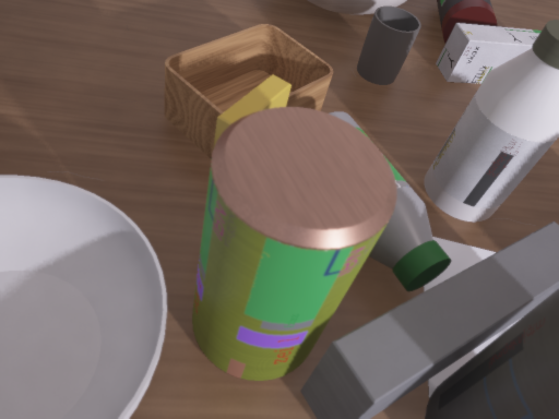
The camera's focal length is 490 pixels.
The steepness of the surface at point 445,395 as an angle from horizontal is 90 degrees.
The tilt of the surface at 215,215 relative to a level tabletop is 90 degrees.
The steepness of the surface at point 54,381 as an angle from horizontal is 0 degrees.
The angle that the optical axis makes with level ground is 49 degrees.
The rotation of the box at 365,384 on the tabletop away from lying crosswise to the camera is 32 degrees.
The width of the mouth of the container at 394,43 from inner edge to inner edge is 0.036 m.
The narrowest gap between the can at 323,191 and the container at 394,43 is 0.219 m.
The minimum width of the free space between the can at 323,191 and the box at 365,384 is 0.009 m.
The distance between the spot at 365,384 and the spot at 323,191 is 0.080 m.
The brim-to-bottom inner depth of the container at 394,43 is 0.049 m.
